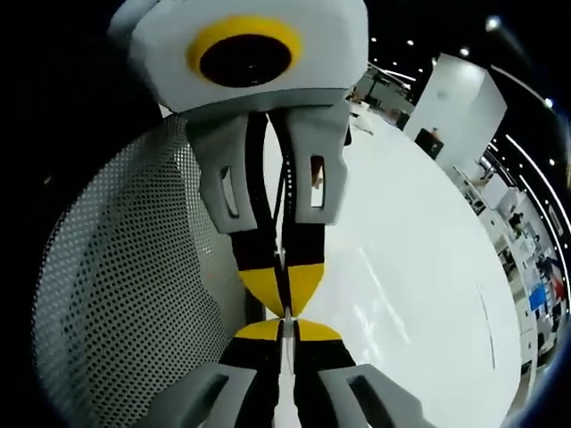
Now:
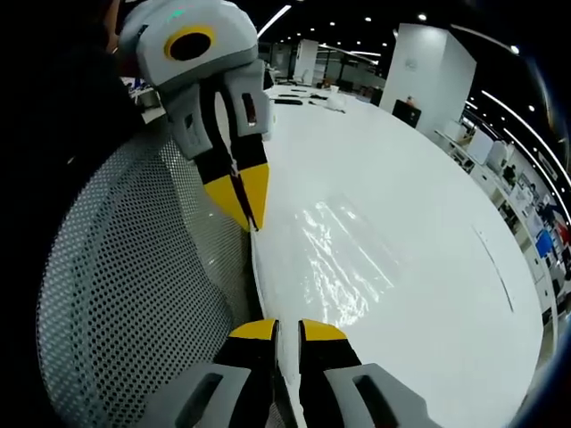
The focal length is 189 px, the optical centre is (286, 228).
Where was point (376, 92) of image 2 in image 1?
[403, 116]
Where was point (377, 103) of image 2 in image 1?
[402, 128]
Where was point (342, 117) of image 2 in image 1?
[369, 139]
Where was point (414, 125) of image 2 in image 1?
[434, 157]
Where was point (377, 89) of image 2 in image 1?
[404, 113]
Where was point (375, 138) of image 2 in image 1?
[398, 169]
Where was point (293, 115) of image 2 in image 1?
hidden
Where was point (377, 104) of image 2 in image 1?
[402, 129]
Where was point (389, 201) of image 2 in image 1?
[404, 245]
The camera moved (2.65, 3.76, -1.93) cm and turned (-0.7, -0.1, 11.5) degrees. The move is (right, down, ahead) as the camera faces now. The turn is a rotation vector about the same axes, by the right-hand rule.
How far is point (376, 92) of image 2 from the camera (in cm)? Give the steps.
In image 1: (403, 116)
Lens distortion: too large to triangulate
Depth by eye ≈ 237.4 cm
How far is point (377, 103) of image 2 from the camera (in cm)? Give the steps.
In image 1: (402, 128)
Lens distortion: too large to triangulate
Depth by eye ≈ 245.0 cm
